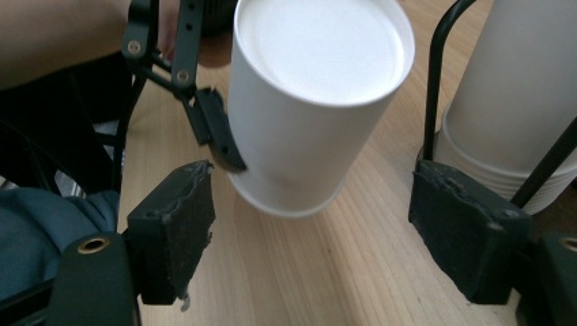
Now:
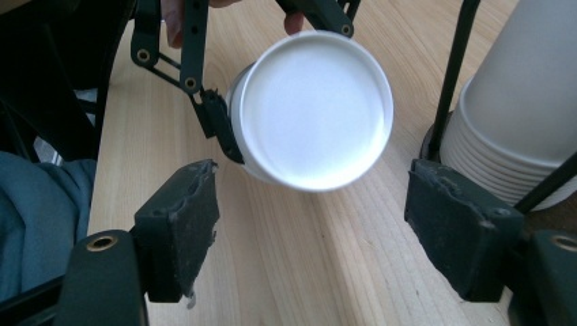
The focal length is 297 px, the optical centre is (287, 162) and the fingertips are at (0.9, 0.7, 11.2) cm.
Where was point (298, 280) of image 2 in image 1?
[308, 293]
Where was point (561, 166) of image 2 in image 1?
[529, 176]
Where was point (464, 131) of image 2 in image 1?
[450, 151]
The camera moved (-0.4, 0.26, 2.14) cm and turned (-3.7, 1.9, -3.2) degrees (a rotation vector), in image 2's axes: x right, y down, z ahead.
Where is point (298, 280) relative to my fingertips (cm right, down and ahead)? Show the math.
In image 1: (308, 293)
Lens distortion: small
Without the rotation = (308, 293) rotated by (3.7, -1.9, 3.2) degrees = (291, 271)
Shift in y = 271 − 280 = -9 px, too small to triangulate
Depth by eye ≈ 18.8 cm
Right of the camera = (x − centre x) × depth / focal length = (298 − 287) × 18.8 / 297 = 0.7 cm
Down from the camera = (y − centre y) × depth / focal length = (280 − 162) × 18.8 / 297 = 7.5 cm
From the fingertips = (right, down, depth) − fingertips = (0.7, 7.5, 18.8) − (0.9, 0.7, 11.2) = (-0.2, 6.8, 7.6) cm
Is that point where the fingertips would close? no
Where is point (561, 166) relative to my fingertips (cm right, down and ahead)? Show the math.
In image 1: (529, 176)
Lens distortion: small
Without the rotation = (529, 176) rotated by (3.7, -1.9, 3.2) degrees = (512, 170)
Shift in x = 512 − 561 = -49 px
Pixels from centre = 512 − 287 = 225 px
Depth = (focal length × move right − pixels from centre × move ahead) / shift = (297 × (-0.4) − 225 × 2.14) / (-49) = (-118.8 − 481.5) / (-49) = -600.3 / (-49) = 12.3 cm
Right of the camera ≈ 11.5 cm
Down from the camera ≈ 0.2 cm
From the fingertips = (right, down, depth) − fingertips = (11.5, 0.2, 12.3) − (0.9, 0.7, 11.2) = (10.6, -0.5, 1.1) cm
Is that point where the fingertips would close? no
